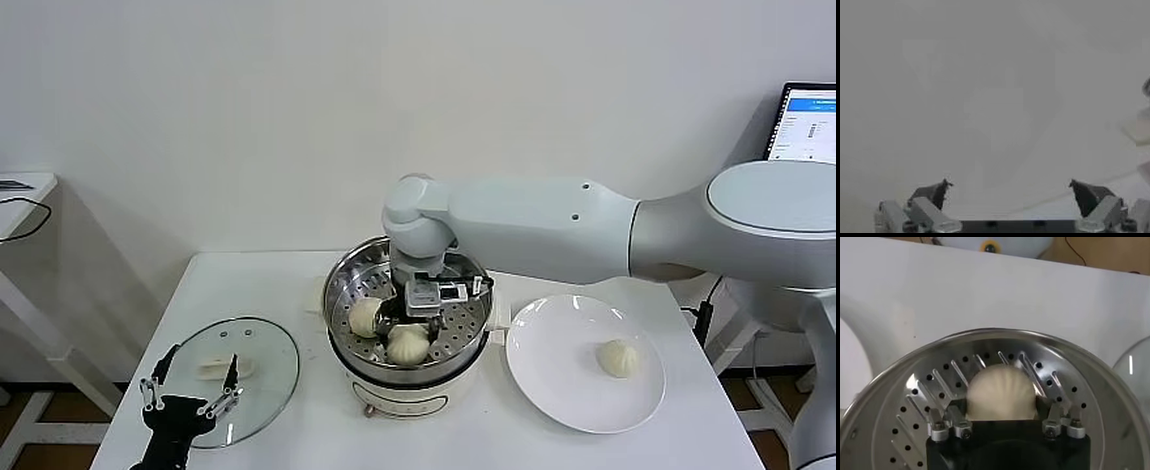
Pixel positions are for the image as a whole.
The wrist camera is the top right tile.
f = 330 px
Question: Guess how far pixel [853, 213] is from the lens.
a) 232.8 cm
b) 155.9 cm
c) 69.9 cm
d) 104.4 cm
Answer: c

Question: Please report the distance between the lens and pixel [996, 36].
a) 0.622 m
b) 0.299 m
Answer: a

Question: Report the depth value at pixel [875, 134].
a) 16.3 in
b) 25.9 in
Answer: b

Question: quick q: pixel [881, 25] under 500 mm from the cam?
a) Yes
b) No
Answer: b

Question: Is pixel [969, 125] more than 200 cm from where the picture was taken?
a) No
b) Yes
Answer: a

